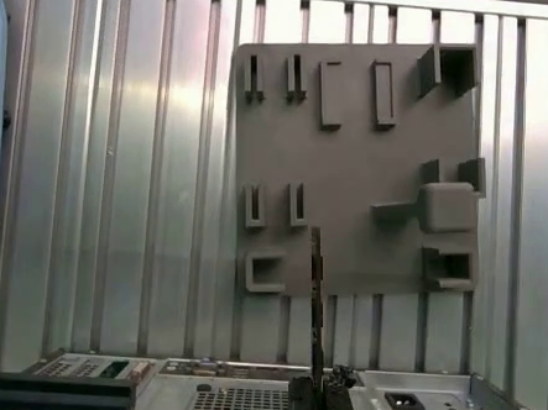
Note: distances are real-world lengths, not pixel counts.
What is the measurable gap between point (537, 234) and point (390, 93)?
0.18 m

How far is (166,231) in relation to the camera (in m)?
0.42

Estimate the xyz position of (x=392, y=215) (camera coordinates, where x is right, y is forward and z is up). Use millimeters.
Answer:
(93, 383, -8)

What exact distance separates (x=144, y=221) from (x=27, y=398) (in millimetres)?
173

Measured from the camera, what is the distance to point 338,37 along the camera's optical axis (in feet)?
1.40

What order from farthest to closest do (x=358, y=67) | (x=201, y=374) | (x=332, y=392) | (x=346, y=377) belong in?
(x=358, y=67)
(x=346, y=377)
(x=201, y=374)
(x=332, y=392)

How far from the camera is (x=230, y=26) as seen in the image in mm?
428

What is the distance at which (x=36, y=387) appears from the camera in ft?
0.92

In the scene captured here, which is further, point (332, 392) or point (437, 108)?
point (437, 108)

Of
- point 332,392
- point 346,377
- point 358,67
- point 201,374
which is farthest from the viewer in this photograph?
point 358,67

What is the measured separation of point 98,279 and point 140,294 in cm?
3.8

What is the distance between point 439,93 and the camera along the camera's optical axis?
0.42m

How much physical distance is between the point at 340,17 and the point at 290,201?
6.80 inches

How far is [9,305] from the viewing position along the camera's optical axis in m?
0.42

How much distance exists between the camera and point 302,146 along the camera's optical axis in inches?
16.43

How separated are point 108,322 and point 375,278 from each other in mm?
228

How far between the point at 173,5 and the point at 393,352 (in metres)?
0.36

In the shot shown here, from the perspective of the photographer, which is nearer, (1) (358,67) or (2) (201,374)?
(2) (201,374)

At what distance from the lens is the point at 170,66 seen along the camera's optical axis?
42.5 centimetres

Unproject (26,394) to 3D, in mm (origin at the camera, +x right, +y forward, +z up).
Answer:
(-138, 278, -106)

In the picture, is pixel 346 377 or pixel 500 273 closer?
pixel 346 377

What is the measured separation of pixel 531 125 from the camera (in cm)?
42.9

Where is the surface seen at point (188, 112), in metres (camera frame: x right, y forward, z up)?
(-0.073, 0.423, 0.079)
